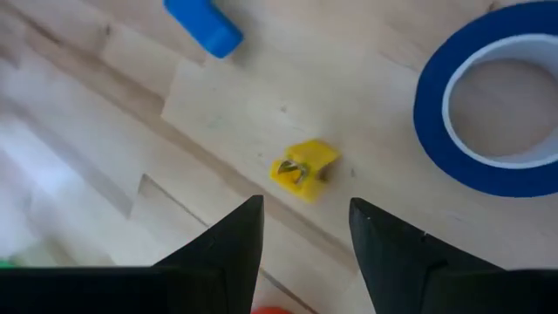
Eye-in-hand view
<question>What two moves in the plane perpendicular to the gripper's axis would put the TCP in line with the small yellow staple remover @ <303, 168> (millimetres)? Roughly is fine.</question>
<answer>left by 1 millimetre; up by 12 millimetres</answer>
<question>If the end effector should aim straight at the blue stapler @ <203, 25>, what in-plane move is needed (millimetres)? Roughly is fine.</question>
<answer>left by 48 millimetres; up by 70 millimetres</answer>
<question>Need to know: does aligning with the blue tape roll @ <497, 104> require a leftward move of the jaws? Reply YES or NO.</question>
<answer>NO</answer>
